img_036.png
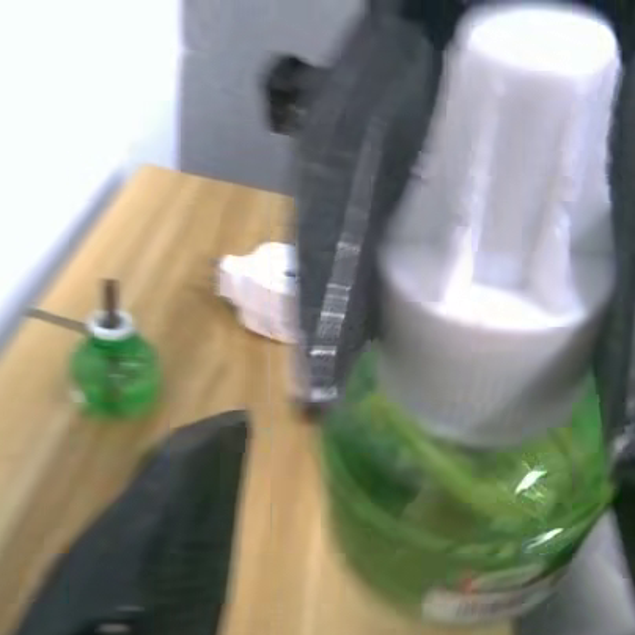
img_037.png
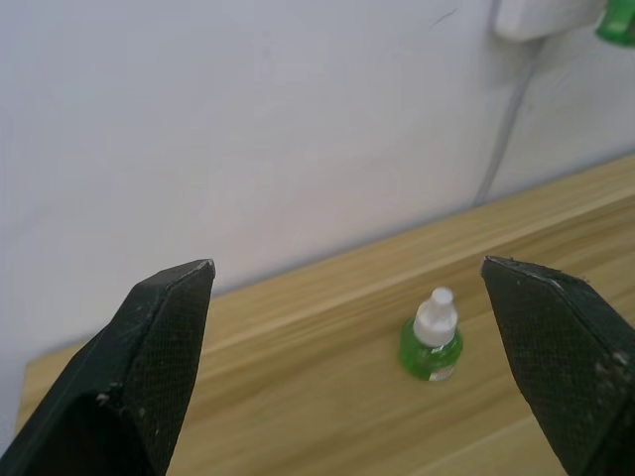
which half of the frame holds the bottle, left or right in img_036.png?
Left.
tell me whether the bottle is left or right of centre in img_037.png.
Right.
